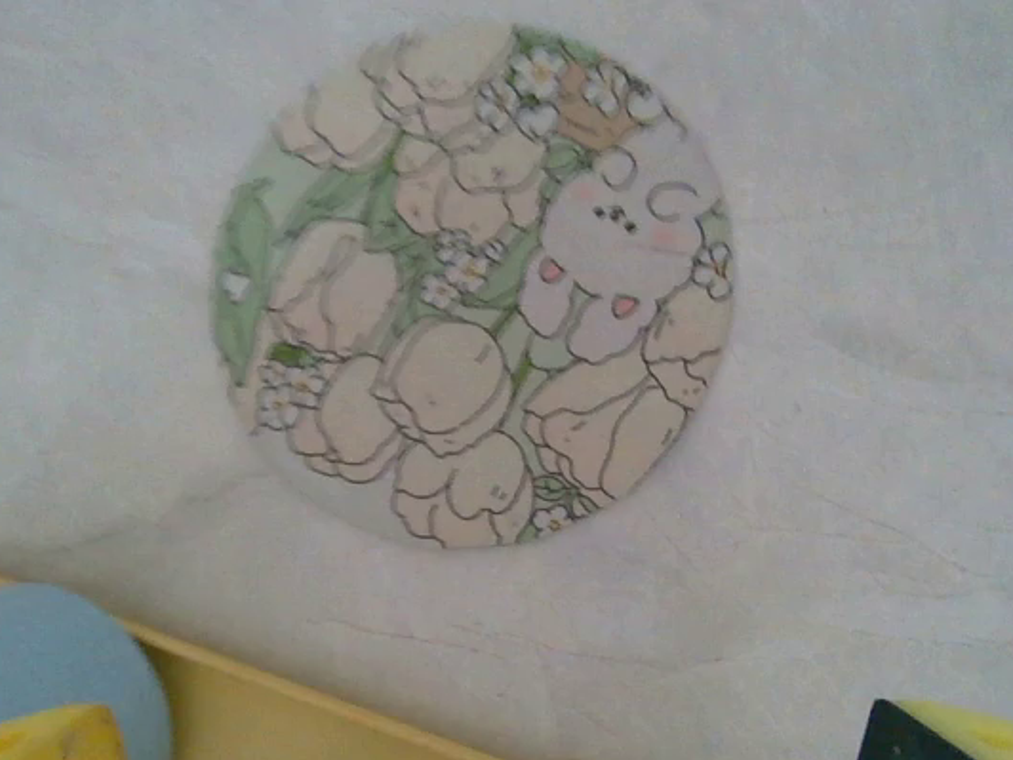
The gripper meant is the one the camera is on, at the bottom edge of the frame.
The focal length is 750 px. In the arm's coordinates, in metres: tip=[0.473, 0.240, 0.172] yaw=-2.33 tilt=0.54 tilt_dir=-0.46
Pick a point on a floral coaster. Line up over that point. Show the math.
Floral coaster: pixel (478, 277)
Going straight down, the gripper lands at: (575, 592)
Gap right in the picture ≈ -0.031 m
Gap up in the picture ≈ 0.107 m
Picture right, in the arm's axes = (cos(yaw), sin(yaw)) = (cos(-2.33), sin(-2.33)) = (-0.688, -0.725)
Picture up, in the arm's axes = (-sin(yaw), cos(yaw)) = (0.725, -0.688)
Move = gap right · picture right + gap up · picture up = -0.031 · (-0.688, -0.725) + 0.107 · (0.725, -0.688) = (0.099, -0.051) m
Target = tip + move = (0.473, 0.240) + (0.099, -0.051) = (0.572, 0.189) m
Length of the move = √(0.099² + (-0.051)²) = 0.111 m
Lined up before the move (within 0.02 m)? 0.111 ≥ 0.02, so no
